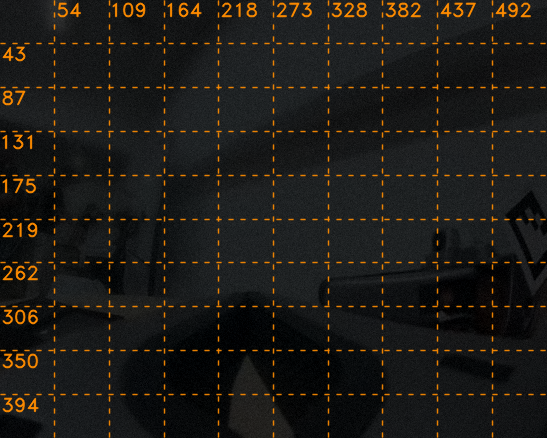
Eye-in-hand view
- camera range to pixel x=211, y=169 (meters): 1.4
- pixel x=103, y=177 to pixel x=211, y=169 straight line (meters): 5.7
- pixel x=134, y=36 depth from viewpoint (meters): 1.7
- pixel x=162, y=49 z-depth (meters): 1.8
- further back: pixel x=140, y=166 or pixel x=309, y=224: pixel x=140, y=166
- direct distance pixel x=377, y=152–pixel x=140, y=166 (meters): 2.2
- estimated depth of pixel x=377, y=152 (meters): 0.7
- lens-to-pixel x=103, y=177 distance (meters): 5.0
